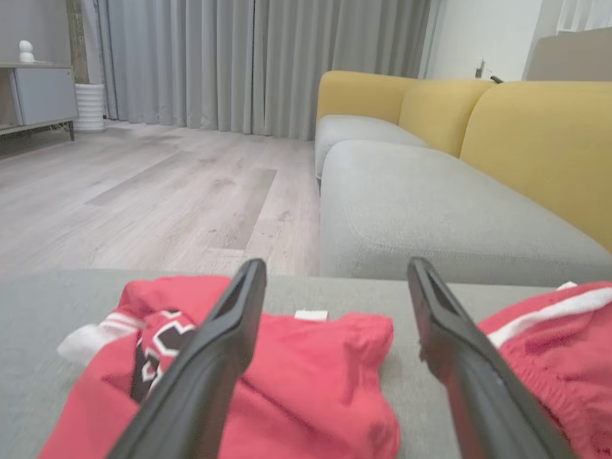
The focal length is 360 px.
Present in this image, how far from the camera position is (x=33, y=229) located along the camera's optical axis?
129.1 centimetres

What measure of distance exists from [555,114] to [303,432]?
113.6cm

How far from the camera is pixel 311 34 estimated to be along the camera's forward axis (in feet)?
10.72

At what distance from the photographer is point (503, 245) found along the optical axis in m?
0.63

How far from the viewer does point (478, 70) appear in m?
2.10

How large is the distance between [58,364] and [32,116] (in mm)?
2479

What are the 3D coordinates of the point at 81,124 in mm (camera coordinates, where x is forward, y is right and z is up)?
(2817, -1688, 789)

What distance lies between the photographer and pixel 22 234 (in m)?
1.24

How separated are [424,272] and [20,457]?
0.25 metres

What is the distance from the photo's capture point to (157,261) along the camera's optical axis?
3.794 ft

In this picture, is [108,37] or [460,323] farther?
[108,37]

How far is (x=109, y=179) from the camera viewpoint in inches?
73.39

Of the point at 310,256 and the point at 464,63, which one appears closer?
the point at 310,256

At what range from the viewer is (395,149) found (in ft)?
4.46

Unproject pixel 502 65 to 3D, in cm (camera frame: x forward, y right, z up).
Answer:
(181.5, 103.6, 87.1)

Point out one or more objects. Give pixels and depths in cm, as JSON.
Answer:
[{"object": "jersey", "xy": [305, 385], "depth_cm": 20.2}]

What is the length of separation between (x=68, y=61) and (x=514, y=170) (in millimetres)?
3190

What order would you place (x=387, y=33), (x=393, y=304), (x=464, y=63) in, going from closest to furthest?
1. (x=393, y=304)
2. (x=464, y=63)
3. (x=387, y=33)
